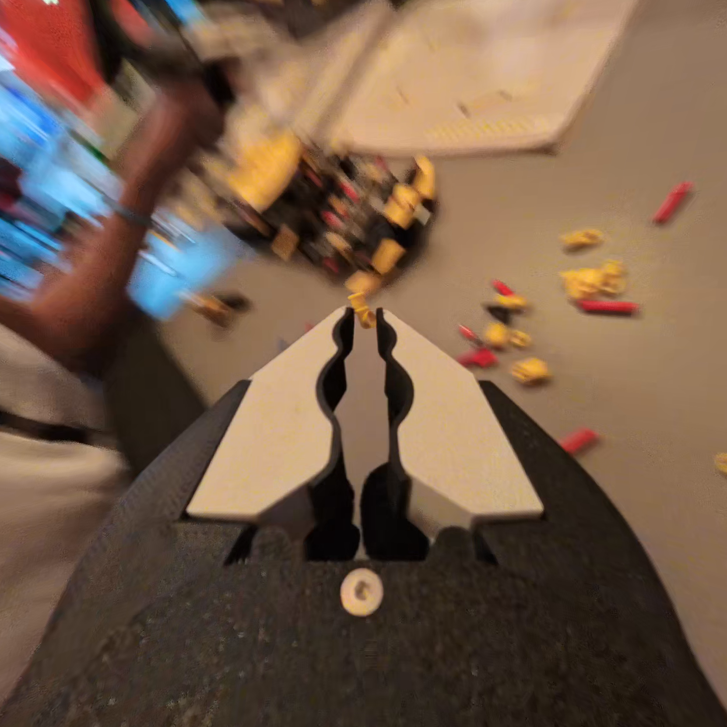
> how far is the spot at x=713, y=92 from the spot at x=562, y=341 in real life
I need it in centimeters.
16.2
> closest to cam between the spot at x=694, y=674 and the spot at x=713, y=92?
spot at x=694, y=674
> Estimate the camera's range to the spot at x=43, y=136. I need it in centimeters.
244.1
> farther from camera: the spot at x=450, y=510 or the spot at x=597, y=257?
spot at x=597, y=257
